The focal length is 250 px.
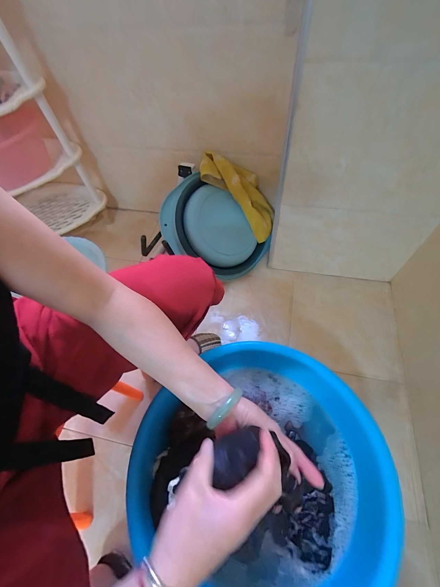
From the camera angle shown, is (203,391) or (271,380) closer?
(203,391)

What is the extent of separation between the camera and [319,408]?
1.982 feet

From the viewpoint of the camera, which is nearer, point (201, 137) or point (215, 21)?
point (215, 21)

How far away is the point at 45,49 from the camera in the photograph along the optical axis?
69.9 centimetres

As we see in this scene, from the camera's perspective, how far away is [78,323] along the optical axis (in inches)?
14.91

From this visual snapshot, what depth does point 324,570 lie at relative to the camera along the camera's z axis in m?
0.46

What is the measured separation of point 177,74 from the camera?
686 millimetres

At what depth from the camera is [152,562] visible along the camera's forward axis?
20.6cm

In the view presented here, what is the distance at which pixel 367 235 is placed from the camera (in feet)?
2.31

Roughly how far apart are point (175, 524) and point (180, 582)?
1.41 inches

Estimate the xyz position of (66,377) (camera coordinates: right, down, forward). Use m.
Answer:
(-0.236, 0.129, 0.386)

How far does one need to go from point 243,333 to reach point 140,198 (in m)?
0.71

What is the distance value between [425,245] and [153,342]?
0.78 metres

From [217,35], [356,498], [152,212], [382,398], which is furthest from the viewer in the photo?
[152,212]

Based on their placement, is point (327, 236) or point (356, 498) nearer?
point (356, 498)

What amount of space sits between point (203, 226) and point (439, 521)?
86.8 cm

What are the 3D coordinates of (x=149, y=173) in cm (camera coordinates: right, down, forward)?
(-27.2, -45.9, 96.7)

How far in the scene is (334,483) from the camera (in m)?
0.53

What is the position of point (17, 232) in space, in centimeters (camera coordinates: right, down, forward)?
(-16.8, -5.1, 20.9)

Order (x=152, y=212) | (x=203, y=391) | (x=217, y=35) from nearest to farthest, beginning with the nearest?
(x=203, y=391), (x=217, y=35), (x=152, y=212)

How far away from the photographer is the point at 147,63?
69.0 centimetres

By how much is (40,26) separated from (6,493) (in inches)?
40.85

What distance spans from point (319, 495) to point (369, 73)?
0.79 m
